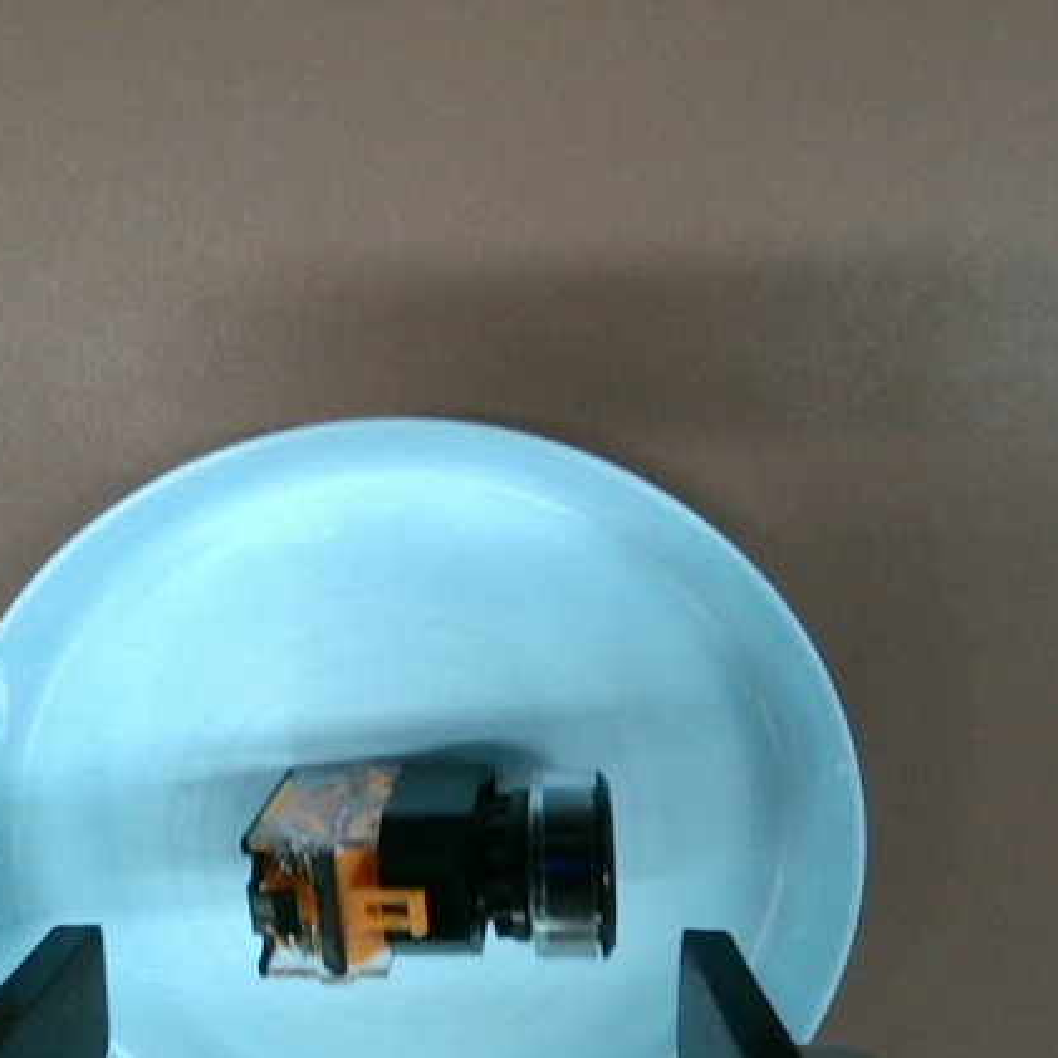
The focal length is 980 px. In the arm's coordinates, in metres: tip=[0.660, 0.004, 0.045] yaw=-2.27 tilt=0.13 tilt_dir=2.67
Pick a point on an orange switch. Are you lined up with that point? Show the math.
Orange switch: pixel (425, 873)
Spot straight below the gripper: (393, 944)
Offset right in the picture ≈ 0.006 m
Offset up in the picture ≈ 0.014 m
Picture right, in the arm's axes = (cos(yaw), sin(yaw)) = (cos(-2.27), sin(-2.27)) = (-0.644, -0.765)
Picture up, in the arm's axes = (-sin(yaw), cos(yaw)) = (0.765, -0.644)
Move = offset right * picture right + offset up * picture up = 0.006 * (-0.644, -0.765) + 0.014 * (0.765, -0.644) = (0.007, -0.014) m
Goal = tip + move = (0.660, 0.004) + (0.007, -0.014) = (0.667, -0.010) m
Length of the move = sqrt(0.007^2 + (-0.014)^2) = 0.016 m
Lined up (within 0.02 m)? 0.016 < 0.02, so yes
